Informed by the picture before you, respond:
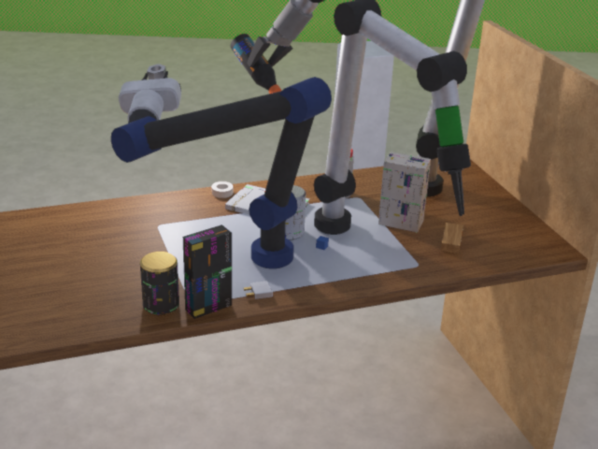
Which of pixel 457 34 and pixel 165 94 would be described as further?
pixel 457 34

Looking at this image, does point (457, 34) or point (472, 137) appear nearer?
point (457, 34)

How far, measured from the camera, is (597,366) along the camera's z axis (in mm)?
2626

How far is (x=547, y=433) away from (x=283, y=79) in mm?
2931

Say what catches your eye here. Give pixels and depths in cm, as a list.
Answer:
- block (451, 238): 199.4 cm

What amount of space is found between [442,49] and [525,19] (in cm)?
52.8

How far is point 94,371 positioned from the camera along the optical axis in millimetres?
2524

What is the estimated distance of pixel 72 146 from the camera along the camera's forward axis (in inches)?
152.85

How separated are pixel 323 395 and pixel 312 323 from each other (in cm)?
34.9

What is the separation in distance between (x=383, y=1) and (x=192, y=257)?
3.88 meters

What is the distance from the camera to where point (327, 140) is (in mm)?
4032

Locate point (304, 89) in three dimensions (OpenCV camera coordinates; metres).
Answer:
(0.010, -0.260, 1.657)

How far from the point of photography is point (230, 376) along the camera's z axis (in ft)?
8.29

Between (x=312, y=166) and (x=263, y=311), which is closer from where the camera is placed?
(x=263, y=311)

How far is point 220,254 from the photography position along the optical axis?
1.69 meters

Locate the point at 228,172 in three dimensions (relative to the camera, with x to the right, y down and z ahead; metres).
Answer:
(-0.303, -0.223, 3.703)

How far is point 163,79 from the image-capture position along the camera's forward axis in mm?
1852

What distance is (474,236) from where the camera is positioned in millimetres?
2052
